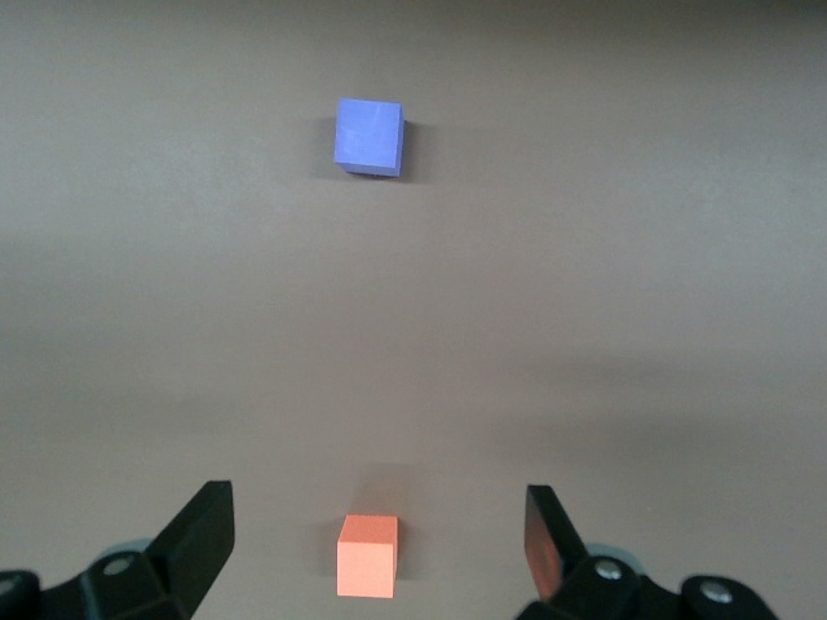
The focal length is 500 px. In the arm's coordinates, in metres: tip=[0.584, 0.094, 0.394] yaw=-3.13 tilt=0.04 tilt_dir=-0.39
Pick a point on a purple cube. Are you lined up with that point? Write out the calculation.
Purple cube: at (370, 136)
Where the gripper would land: (417, 330)
Gap right in the picture ~ -0.041 m
Gap up in the picture ~ 0.195 m
Picture right, in the arm's axes = (cos(yaw), sin(yaw)) = (cos(-3.13), sin(-3.13)) = (-1.000, -0.012)
Picture up, in the arm's axes = (-sin(yaw), cos(yaw)) = (0.012, -1.000)
Move = gap right * picture right + gap up * picture up = -0.041 * (-1.000, -0.012) + 0.195 * (0.012, -1.000) = (0.043, -0.195) m
New position = tip + move = (0.584, 0.094) + (0.043, -0.195) = (0.627, -0.101) m
Length of the move = sqrt(0.043**2 + (-0.195)**2) = 0.200 m
Lined up (within 0.02 m)? 0.200 >= 0.02, so no
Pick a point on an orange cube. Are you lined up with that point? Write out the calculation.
Orange cube: at (367, 556)
Where the gripper would land: (417, 330)
Gap right in the picture ~ -0.056 m
Gap up in the picture ~ -0.237 m
Picture right, in the arm's axes = (cos(yaw), sin(yaw)) = (cos(-3.13), sin(-3.13)) = (-1.000, -0.012)
Picture up, in the arm's axes = (-sin(yaw), cos(yaw)) = (0.012, -1.000)
Move = gap right * picture right + gap up * picture up = -0.056 * (-1.000, -0.012) + (-0.237) * (0.012, -1.000) = (0.053, 0.238) m
New position = tip + move = (0.584, 0.094) + (0.053, 0.238) = (0.637, 0.332) m
Length of the move = sqrt(0.053**2 + 0.238**2) = 0.244 m
Lined up (within 0.02 m)? 0.244 >= 0.02, so no
